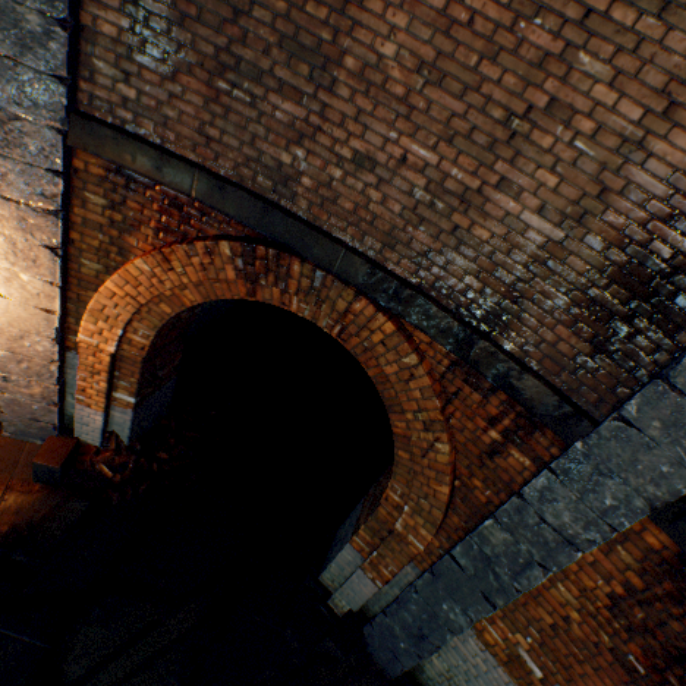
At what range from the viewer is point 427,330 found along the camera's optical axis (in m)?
3.99

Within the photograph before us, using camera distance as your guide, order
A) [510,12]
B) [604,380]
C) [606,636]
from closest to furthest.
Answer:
[510,12]
[604,380]
[606,636]

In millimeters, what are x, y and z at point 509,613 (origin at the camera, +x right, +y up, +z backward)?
(1655, -2685, -4525)

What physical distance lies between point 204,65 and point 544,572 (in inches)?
195

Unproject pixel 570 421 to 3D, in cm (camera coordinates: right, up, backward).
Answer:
(177, -61, -358)

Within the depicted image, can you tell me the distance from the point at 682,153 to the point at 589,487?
7.74ft

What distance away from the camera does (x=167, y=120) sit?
3.90 meters

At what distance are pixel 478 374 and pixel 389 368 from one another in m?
0.80

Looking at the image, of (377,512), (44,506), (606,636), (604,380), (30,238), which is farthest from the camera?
(44,506)

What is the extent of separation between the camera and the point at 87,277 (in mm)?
4908

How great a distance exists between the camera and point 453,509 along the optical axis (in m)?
4.66

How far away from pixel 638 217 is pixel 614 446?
1.59 meters

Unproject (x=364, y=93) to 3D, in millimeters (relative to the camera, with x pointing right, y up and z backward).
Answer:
(160, 1802, -3451)

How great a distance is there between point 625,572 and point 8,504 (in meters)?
6.87

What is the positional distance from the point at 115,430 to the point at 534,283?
18.5ft

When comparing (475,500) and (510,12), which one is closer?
(510,12)

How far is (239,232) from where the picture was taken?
4.34m

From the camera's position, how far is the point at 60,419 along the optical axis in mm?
6148

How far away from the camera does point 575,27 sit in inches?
112

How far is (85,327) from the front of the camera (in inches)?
201

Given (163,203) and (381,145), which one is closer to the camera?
(381,145)

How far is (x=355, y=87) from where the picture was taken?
3.45m

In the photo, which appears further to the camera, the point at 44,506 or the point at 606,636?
the point at 44,506
